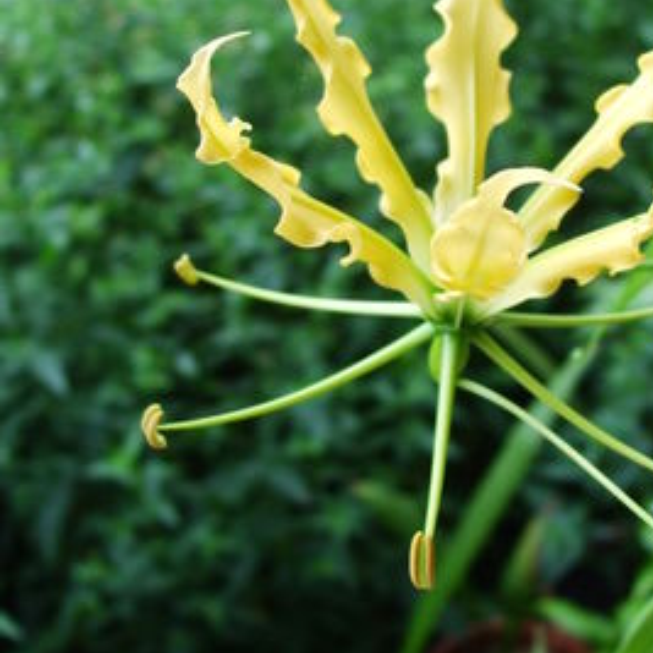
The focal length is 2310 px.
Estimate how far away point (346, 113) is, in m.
0.440
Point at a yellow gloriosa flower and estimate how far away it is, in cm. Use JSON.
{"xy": [463, 201], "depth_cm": 46.6}
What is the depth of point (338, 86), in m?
0.438
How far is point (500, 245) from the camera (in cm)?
42.6
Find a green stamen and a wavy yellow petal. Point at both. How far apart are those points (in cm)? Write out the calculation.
Green stamen: pixel (311, 390), depth ≈ 42.5 cm
Wavy yellow petal: pixel (473, 55), depth ≈ 45.1 cm
Difference across the image ≈ 7.0 cm
Depth difference = 45.1 - 42.5 = 2.6 cm
Total distance = √(difference across the image² + depth difference²) = √(7.0² + 2.6²) = 7.5 cm
